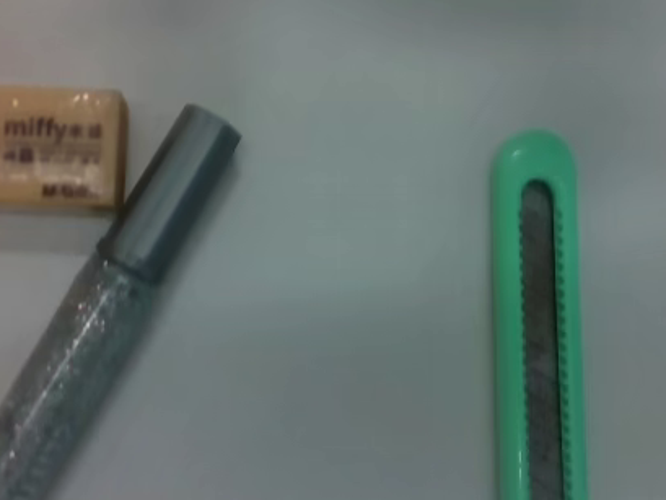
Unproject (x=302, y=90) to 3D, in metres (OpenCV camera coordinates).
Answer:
(-0.006, -0.032, 0.197)

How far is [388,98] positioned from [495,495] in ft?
0.26

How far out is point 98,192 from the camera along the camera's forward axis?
7.08 inches

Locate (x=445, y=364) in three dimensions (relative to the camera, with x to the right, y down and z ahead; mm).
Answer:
(22, 22, 193)

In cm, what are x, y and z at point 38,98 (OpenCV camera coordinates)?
(-5.4, -2.8, 18.2)

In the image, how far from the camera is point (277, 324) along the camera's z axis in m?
0.19

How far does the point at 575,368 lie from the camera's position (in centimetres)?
19.0

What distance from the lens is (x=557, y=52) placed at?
0.20 meters

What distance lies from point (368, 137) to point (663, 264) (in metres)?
0.06

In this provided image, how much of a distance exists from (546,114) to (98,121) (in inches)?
3.43

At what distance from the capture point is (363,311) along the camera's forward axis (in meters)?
0.19

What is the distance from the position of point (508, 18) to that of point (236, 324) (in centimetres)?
8.2

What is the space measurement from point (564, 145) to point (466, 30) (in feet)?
0.10

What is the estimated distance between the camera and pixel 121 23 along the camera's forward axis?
0.20 m

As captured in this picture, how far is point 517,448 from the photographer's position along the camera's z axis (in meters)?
0.19

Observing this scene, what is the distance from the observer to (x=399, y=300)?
19.4cm

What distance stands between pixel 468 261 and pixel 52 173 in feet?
0.27

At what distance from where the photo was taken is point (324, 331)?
19.2cm
